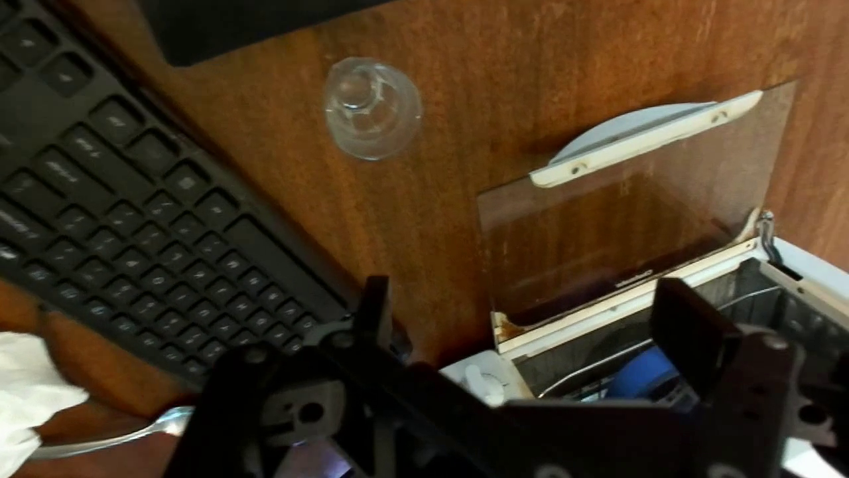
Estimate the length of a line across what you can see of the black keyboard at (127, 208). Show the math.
Real size ≈ 13.4 cm
Endpoints: (44, 301), (189, 140)
Size in the image = √((189 − 44)² + (301 − 140)²) = 217 px
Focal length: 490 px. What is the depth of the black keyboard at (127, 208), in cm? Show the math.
Distance from the camera = focal length × real size ÷ size in the image = 490 × 13.4 ÷ 217 = 30.3 cm
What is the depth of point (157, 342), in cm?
33.4
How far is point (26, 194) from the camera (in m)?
0.265
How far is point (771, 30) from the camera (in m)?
0.385
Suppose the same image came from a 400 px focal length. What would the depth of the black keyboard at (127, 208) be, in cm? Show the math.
Distance from the camera = focal length × real size ÷ size in the image = 400 × 13.4 ÷ 217 = 24.7 cm
